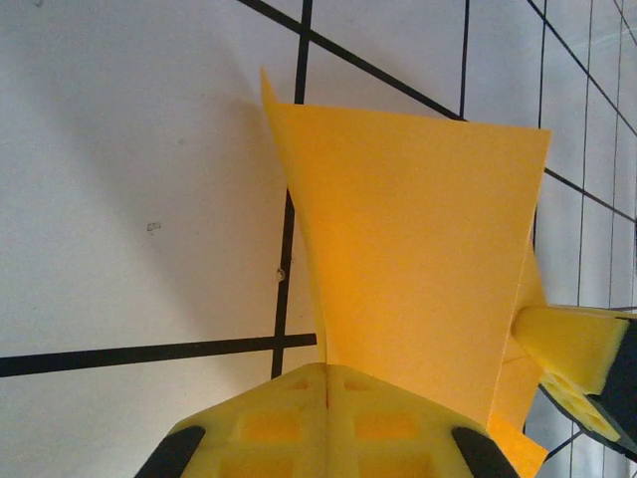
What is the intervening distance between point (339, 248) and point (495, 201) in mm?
48

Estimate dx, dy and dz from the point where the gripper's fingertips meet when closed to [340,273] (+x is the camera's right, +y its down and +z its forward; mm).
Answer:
(6, -25, 25)

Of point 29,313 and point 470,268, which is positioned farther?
point 470,268

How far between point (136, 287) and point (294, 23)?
0.093 metres

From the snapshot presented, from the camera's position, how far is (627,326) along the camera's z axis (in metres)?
0.154

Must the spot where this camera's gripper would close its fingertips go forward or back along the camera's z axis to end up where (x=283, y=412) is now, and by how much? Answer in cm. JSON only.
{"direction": "back", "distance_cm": 2.3}

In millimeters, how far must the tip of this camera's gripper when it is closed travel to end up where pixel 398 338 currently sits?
36

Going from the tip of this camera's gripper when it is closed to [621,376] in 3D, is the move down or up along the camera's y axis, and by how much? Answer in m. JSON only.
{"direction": "down", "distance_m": 0.019}

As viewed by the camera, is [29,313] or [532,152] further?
[532,152]

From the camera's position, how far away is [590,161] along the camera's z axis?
33.6 centimetres

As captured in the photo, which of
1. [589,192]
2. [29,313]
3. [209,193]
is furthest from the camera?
[589,192]

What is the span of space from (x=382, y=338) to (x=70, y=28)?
0.366 ft

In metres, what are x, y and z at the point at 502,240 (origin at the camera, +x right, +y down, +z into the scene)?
(0.056, 0.000, 0.118)

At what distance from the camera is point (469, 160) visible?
0.375 feet

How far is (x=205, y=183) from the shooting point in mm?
106

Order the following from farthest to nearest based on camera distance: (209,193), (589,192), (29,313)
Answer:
(589,192) > (209,193) > (29,313)

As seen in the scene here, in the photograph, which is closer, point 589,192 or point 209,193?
point 209,193

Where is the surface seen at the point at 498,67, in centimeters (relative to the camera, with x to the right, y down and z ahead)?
(10.2, -9.7, 21.9)

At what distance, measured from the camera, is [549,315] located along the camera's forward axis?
0.557 ft

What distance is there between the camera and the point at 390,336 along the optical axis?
12.0cm

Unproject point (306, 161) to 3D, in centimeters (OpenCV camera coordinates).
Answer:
(-0.3, -2.3, 11.6)

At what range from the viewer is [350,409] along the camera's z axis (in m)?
0.070

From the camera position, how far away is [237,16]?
11.1cm

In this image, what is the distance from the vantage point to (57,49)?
0.083 metres

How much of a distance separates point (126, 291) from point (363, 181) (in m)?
0.069

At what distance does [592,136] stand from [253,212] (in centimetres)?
35.2

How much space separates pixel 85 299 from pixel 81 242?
13 mm
